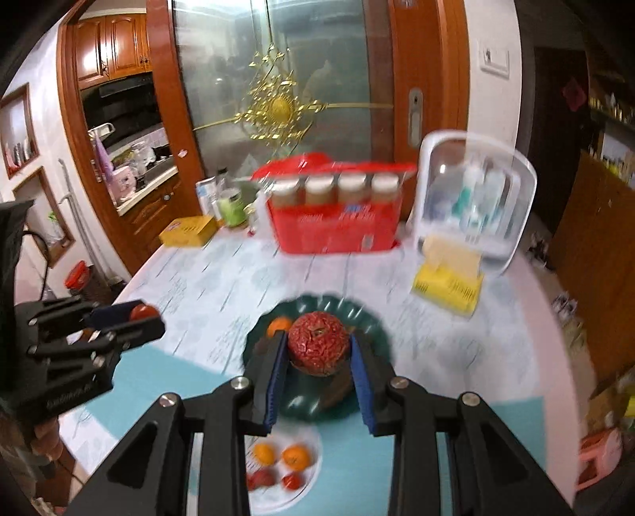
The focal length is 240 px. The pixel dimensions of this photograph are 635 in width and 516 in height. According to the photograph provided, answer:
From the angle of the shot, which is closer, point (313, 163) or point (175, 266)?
point (313, 163)

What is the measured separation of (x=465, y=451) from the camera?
1.84 inches

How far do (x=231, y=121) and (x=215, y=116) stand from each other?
0.199 ft

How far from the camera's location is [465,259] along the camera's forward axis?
0.421 metres

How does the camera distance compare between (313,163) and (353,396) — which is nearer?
(353,396)

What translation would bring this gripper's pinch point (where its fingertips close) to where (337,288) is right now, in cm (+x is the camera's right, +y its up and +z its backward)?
(3.8, 0.4, -37.3)

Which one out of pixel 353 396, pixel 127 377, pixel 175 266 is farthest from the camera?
pixel 175 266

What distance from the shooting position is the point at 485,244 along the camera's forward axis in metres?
0.416

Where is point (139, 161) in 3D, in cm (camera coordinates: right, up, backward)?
(-124.4, 77.5, -120.6)

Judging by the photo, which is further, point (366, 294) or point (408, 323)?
point (366, 294)

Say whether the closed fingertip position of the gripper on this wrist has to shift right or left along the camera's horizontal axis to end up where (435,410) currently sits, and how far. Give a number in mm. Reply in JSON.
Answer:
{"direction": "right", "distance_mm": 39}

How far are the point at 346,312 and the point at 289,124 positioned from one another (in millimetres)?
509

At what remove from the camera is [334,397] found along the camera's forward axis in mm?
309

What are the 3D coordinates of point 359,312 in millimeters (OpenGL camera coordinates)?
(73, -71, -426)

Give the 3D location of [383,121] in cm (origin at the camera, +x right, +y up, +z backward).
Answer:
(16.8, 39.4, -52.6)

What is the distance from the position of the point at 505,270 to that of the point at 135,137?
2.566 m

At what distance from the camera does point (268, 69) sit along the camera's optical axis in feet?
1.511

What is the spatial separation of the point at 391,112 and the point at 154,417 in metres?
0.678

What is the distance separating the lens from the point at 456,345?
372mm

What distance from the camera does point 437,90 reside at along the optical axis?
0.405 meters

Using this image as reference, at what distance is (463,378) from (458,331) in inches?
3.83

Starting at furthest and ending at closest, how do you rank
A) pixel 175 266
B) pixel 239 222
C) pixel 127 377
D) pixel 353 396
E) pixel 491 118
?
pixel 239 222, pixel 175 266, pixel 491 118, pixel 127 377, pixel 353 396

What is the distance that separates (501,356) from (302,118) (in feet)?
2.350

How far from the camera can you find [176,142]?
616mm

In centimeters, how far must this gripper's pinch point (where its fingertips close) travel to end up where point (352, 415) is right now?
25.8

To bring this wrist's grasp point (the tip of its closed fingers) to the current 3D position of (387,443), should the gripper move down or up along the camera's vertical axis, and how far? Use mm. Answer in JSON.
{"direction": "down", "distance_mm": 205}

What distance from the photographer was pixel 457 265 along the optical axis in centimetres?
41.5
